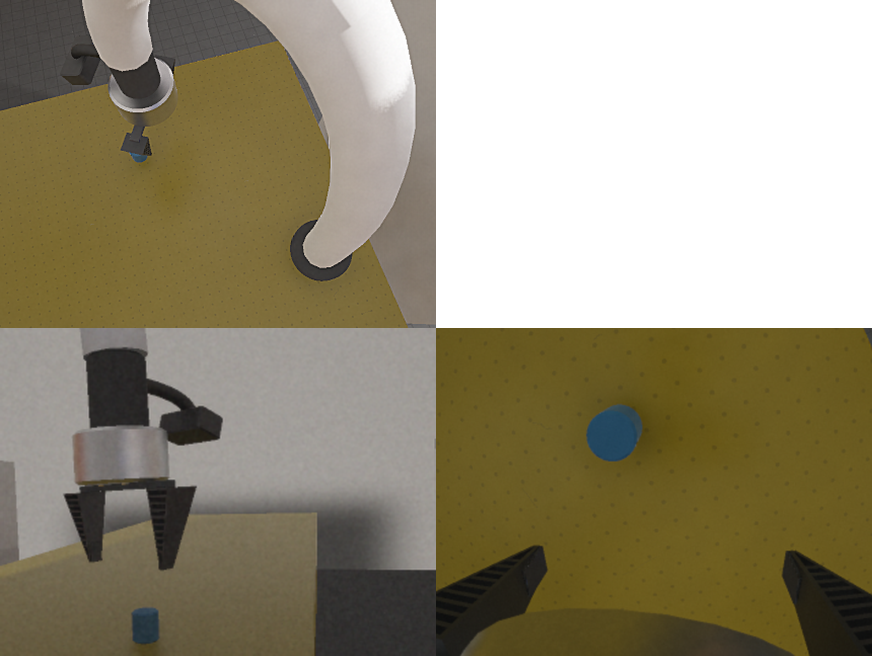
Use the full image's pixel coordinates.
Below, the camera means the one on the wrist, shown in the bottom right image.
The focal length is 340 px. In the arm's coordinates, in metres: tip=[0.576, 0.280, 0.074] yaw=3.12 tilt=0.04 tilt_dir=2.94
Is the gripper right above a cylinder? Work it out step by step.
Cylinder: at (614, 432)
Where the gripper would land: (666, 488)
Gap right in the picture ≈ -0.026 m
Gap up in the picture ≈ 0.040 m
Picture right, in the arm's axes = (cos(yaw), sin(yaw)) = (cos(3.12), sin(3.12)) = (-1.000, 0.022)
Picture up, in the arm's axes = (-sin(yaw), cos(yaw)) = (-0.022, -1.000)
Move = gap right · picture right + gap up · picture up = -0.026 · (-1.000, 0.022) + 0.040 · (-0.022, -1.000) = (0.025, -0.041) m
Target = tip + move = (0.576, 0.280) + (0.025, -0.041) = (0.601, 0.239) m
Length of the move = √(0.025² + (-0.041)²) = 0.048 m
Lined up (within 0.02 m)? 0.048 ≥ 0.02, so no
